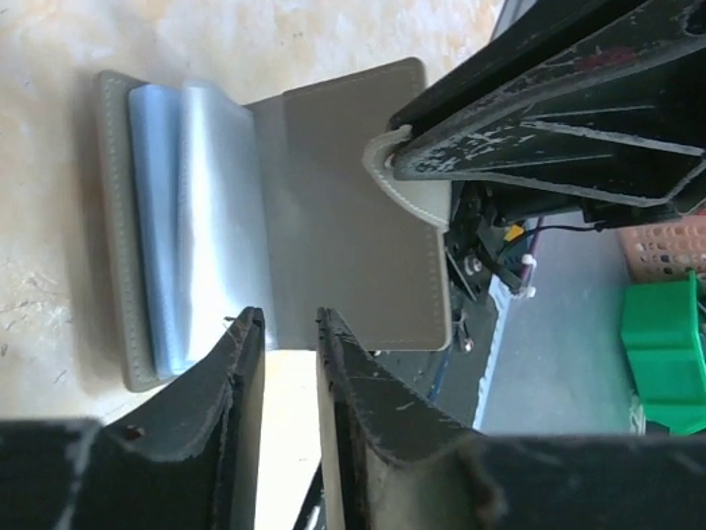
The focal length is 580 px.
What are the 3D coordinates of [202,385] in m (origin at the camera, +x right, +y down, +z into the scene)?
(-0.025, 0.020, 0.095)

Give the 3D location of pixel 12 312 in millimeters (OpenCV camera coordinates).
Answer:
(-101, 14, 162)

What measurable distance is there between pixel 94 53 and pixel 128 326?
0.314 ft

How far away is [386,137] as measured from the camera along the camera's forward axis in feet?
0.550

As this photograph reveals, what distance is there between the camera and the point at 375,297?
0.706 feet

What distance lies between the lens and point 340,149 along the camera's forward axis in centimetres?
22.1

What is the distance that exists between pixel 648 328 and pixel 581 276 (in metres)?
0.162

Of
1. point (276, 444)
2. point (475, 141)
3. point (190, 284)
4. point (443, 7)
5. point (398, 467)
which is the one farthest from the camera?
point (443, 7)

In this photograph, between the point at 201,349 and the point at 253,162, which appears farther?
the point at 253,162

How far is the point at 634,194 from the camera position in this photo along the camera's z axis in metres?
0.176

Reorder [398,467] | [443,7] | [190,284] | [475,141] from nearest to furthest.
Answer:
[398,467] < [475,141] < [190,284] < [443,7]

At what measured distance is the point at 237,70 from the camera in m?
0.250

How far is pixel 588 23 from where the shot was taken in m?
0.144

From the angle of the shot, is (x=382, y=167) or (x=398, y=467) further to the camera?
(x=382, y=167)

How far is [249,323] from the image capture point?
13.7 centimetres

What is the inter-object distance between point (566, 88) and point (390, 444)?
0.106 meters

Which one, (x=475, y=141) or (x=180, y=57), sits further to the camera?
(x=180, y=57)

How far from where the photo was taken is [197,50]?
0.231 metres

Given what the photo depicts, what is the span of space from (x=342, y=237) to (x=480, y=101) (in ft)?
0.274

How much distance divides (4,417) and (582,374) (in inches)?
22.54

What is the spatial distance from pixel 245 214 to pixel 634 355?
68.0 centimetres

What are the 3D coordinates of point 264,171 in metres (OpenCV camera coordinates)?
(-0.037, -0.038, 0.233)

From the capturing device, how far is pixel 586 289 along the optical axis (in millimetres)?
669
